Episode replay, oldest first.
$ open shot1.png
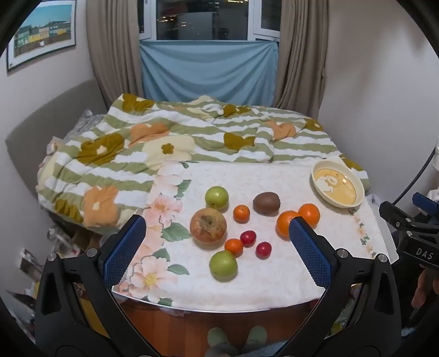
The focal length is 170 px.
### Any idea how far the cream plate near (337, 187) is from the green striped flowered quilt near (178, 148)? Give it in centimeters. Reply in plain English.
My estimate is 73.2 cm.

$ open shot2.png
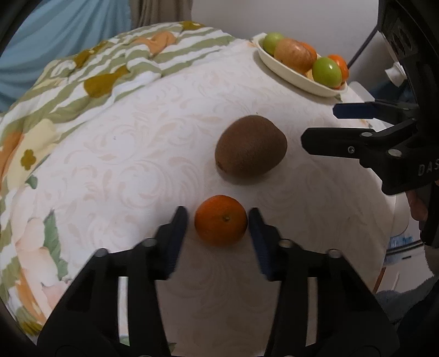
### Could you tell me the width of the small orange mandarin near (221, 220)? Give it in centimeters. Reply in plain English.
It measures about 3.5 cm.

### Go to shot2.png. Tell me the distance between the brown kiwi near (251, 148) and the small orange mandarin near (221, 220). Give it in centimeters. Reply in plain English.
About 5.6 cm apart.

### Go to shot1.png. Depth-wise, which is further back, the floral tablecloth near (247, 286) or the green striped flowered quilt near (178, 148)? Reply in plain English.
That's the green striped flowered quilt.

